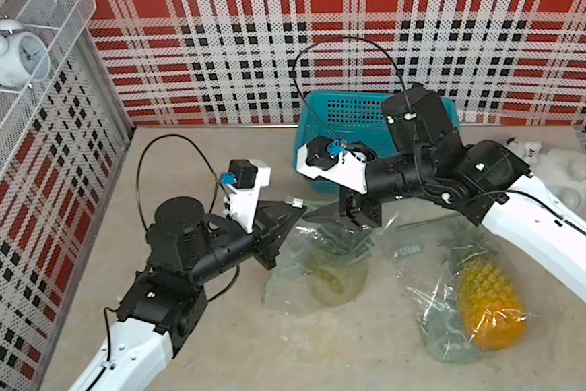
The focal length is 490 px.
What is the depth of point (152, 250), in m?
0.567
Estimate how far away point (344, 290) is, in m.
0.846
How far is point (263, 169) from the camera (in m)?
0.646
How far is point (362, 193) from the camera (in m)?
0.609
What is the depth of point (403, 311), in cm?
93.2
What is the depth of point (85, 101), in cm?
110.6
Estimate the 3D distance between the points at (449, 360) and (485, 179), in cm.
49.5
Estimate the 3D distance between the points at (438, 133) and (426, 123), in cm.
2.2
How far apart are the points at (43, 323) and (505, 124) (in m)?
1.126
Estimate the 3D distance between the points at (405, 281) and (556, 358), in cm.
29.5
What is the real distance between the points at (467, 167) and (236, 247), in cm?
31.5
